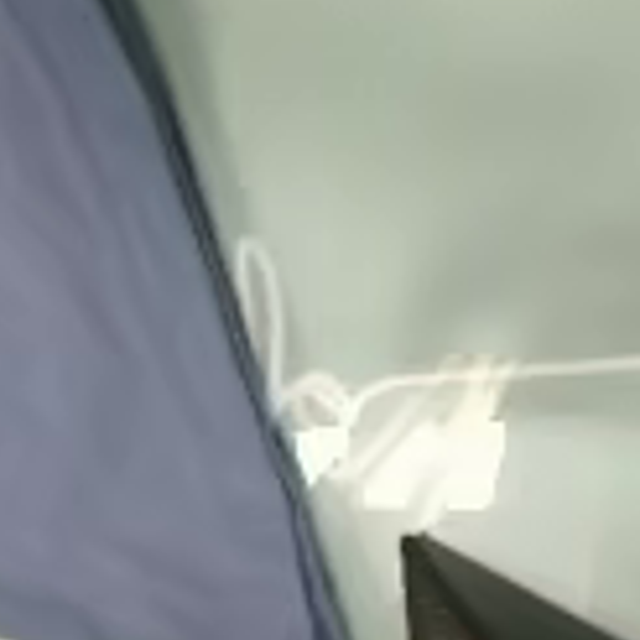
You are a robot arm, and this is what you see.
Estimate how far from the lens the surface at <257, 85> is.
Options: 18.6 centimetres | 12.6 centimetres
18.6 centimetres
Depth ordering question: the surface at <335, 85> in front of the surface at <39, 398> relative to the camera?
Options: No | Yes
Yes
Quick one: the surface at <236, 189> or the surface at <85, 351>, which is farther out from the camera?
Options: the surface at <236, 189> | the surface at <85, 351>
the surface at <85, 351>
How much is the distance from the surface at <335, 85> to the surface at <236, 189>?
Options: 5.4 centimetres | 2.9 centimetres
2.9 centimetres
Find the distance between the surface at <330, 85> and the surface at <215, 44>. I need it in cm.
2.0 centimetres.
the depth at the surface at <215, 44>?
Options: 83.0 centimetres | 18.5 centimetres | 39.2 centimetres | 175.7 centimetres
18.5 centimetres
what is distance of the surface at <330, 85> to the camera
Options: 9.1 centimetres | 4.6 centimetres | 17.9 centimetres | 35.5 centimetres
17.9 centimetres
